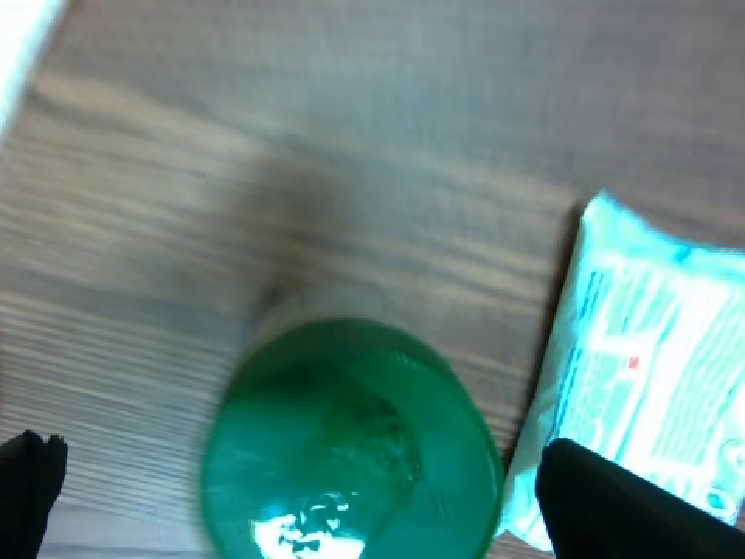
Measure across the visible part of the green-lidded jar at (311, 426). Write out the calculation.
Actual size: about 5.5 cm
Opposite edges: (214, 426), (485, 426)
Apparent size = 485 - 214 = 271 px
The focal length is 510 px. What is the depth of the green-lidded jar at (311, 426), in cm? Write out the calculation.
Distance from the camera = focal length * actual size / apparent size = 510 * 5.5 / 271 = 10.4 cm
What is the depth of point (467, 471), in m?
0.102
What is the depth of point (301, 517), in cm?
10.2
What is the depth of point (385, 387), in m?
0.099
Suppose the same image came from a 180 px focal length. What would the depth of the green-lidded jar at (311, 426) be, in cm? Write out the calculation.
Distance from the camera = focal length * actual size / apparent size = 180 * 5.5 / 271 = 3.7 cm
